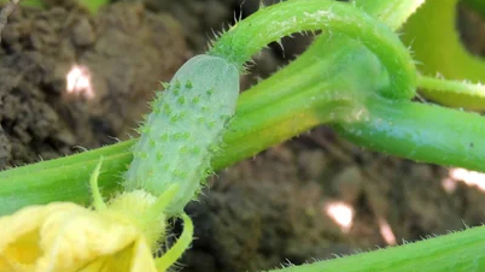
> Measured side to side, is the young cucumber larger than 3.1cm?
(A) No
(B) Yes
A
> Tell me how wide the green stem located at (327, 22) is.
0.6cm.
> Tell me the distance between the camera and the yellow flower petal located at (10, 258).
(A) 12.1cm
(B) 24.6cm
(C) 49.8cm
B
